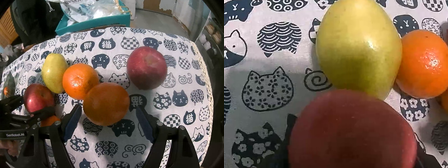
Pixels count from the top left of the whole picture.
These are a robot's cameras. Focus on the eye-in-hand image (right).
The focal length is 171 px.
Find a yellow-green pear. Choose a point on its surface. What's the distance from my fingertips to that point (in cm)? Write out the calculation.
Where the fingertips would meet: pixel (348, 137), depth: about 13.1 cm
Yellow-green pear: pixel (360, 45), depth: about 9.9 cm
Ahead = object depth - fingertip depth = 9.9 - 13.1 = -3.2 cm
Right of the fingertips: about 0.7 cm
Down from the fingertips: about -6.3 cm
Distance = sqrt(ahead^2 + right^2 + down^2) = sqrt((-3.2)^2 + 0.7^2 + (-6.3)^2) = 7.1 cm
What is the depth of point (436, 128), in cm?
16.5
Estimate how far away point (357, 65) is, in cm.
10.3
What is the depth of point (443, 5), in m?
0.214
